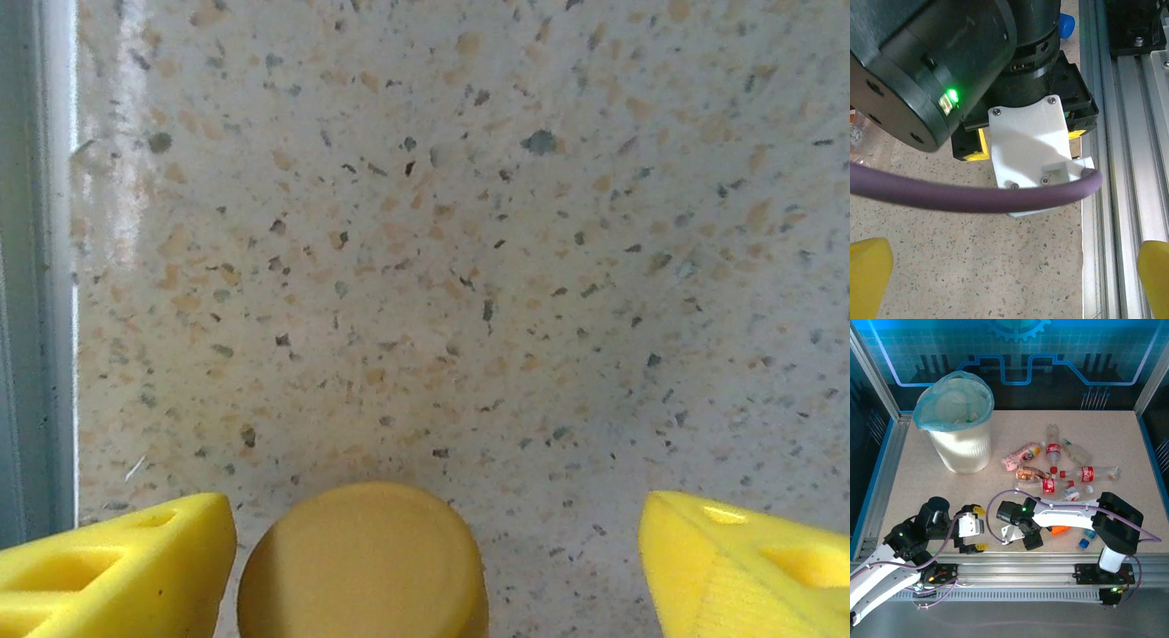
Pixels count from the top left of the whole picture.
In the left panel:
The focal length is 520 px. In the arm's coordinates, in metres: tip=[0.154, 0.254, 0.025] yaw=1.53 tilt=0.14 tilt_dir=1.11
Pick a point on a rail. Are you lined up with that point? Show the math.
Rail: pixel (35, 267)
Going straight down, the gripper lands at: (435, 517)
Offset right in the picture ~ -0.059 m
Offset up in the picture ~ 0.046 m
Picture right, in the arm's axes = (cos(yaw), sin(yaw)) = (cos(1.53), sin(1.53)) = (0.041, 0.999)
Picture up, in the arm's axes = (-sin(yaw), cos(yaw)) = (-0.999, 0.041)
Move = offset right * picture right + offset up * picture up = -0.059 * (0.041, 0.999) + 0.046 * (-0.999, 0.041) = (-0.048, -0.057) m
New position = tip + move = (0.154, 0.254) + (-0.048, -0.057) = (0.106, 0.197) m
Distance to move = sqrt((-0.048)**2 + (-0.057)**2) = 0.075 m
Lined up (within 0.02 m)? 0.075 >= 0.02, so no
